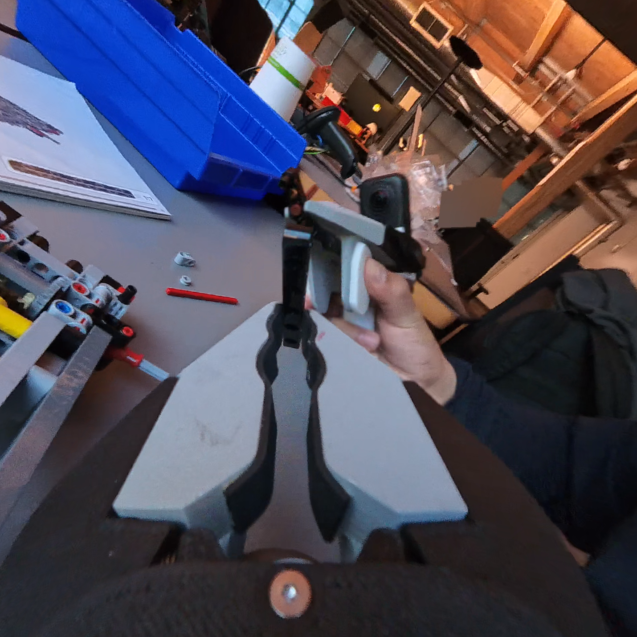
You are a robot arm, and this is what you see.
How much distance separates the camera from the point at 466,285 (m)?
3.423
How much distance separates the camera from the point at 389,426 (m)?
0.081
How much distance separates the camera from the point at 214,8 (m)?
0.735
How much distance separates the camera from the point at 329,90 (m)?
4.833
How much distance separates the camera from the point at 166,192 (m)?
0.358
